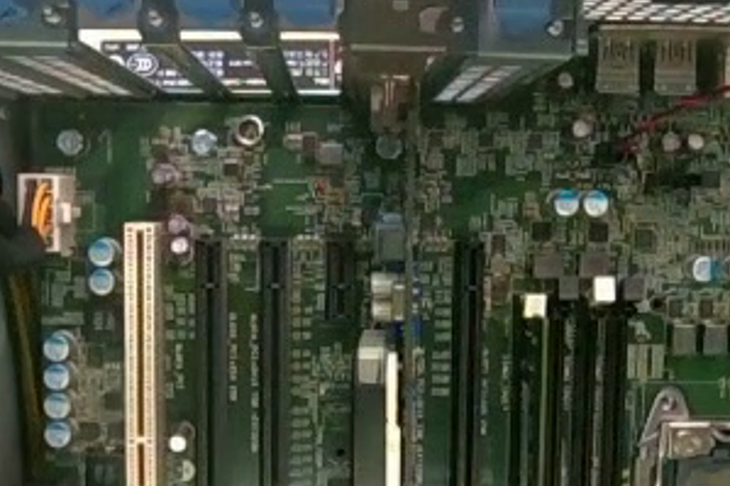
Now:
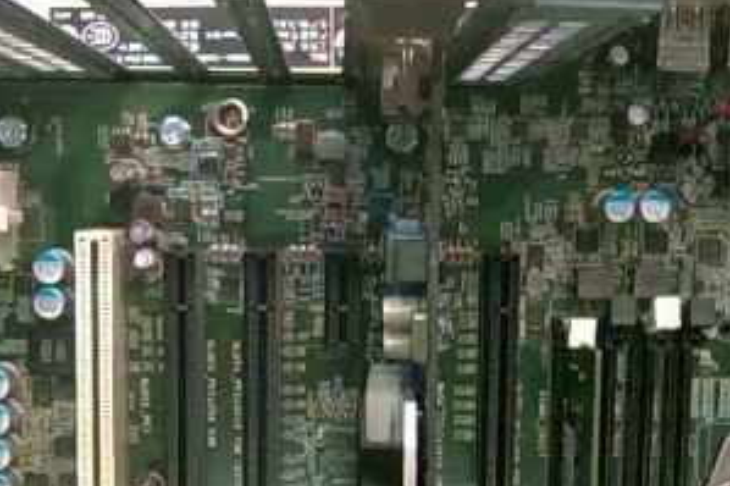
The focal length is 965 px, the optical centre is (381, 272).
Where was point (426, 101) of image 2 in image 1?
[403, 123]
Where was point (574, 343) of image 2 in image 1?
[529, 314]
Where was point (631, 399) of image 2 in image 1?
[577, 362]
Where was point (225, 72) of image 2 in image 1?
[245, 93]
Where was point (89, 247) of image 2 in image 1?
[135, 236]
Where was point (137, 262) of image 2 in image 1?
[174, 249]
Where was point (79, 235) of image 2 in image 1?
[127, 226]
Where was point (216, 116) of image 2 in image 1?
[237, 129]
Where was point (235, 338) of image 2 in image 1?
[253, 311]
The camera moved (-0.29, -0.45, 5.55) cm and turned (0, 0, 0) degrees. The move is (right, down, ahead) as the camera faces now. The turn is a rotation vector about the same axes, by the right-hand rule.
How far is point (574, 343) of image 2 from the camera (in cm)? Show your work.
Same point in image 1: (529, 314)
Lens distortion: small
Without the rotation = (529, 314) rotated by (0, 0, 0) degrees = (529, 314)
Parallax in x = 529 - 574 = -45 px
Pixels from centre = 529 - 381 = 148 px
Depth = (focal length * move right - pixels from centre * move ahead) / parallax = (965 * (-0.29) - 148 * 5.55) / (-45) = (-279.85 - 821.4) / (-45) = -1101.25 / (-45) = 24.5 cm
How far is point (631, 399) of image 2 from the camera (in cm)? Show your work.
Same point in image 1: (577, 362)
Lens distortion: small
Without the rotation = (577, 362) rotated by (0, 0, 0) degrees = (577, 362)
Parallax in x = 577 - 631 = -54 px
Pixels from centre = 577 - 381 = 196 px
Depth = (focal length * move right - pixels from centre * move ahead) / parallax = (965 * (-0.29) - 196 * 5.55) / (-54) = (-279.85 - 1087.8) / (-54) = -1367.65 / (-54) = 25.3 cm
